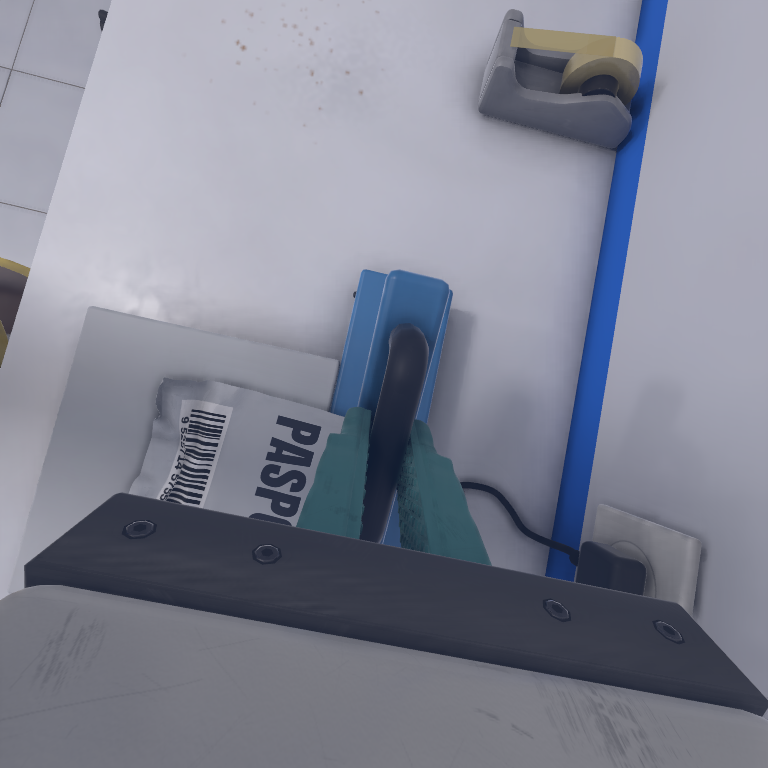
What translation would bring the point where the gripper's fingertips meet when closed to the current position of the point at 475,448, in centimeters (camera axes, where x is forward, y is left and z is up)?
(18.0, -8.7, -3.6)

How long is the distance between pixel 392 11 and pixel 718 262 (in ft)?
1.280

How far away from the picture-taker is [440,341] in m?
0.317

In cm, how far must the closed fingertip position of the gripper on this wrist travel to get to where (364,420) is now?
2.3

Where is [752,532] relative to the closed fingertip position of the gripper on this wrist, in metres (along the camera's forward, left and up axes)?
(0.011, -0.188, -0.050)

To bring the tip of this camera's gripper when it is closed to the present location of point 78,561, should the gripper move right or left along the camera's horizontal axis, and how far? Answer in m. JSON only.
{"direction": "left", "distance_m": 0.043}

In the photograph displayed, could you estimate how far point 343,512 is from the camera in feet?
0.316

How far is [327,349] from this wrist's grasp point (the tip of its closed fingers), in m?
0.192

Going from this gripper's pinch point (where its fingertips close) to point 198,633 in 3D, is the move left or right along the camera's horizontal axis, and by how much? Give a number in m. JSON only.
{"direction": "left", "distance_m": 0.023}

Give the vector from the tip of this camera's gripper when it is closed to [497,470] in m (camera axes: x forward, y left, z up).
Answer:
(0.180, -0.108, -0.057)

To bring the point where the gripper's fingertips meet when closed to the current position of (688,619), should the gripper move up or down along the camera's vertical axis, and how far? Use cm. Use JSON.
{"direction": "down", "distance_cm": 1.9}

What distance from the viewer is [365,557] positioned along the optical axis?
0.068m

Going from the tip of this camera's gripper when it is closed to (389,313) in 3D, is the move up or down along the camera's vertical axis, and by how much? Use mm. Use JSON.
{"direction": "up", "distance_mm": 57}

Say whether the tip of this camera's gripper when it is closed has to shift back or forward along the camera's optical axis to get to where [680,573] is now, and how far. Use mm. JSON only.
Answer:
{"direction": "forward", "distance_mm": 33}

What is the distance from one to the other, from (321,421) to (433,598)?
0.248 m

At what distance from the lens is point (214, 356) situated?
0.988ft

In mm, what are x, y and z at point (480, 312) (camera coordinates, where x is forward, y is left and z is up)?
(374, -94, 70)

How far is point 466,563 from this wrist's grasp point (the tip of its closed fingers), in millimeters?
113

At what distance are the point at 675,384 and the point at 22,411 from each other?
520 millimetres

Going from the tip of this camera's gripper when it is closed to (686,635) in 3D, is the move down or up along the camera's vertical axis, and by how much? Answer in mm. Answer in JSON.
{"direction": "down", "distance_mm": 19}
